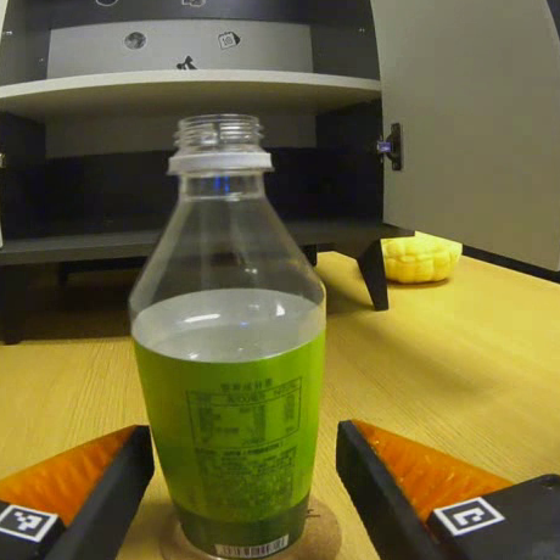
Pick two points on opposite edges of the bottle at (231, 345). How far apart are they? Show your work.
True size ≈ 5.7 cm
Endpoints: (135, 350), (325, 341)
Size in pixels = √((325 − 135)² + (350 − 341)²) = 190 px
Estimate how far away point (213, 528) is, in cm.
11.6
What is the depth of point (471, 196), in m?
0.30
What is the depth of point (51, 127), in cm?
55.9
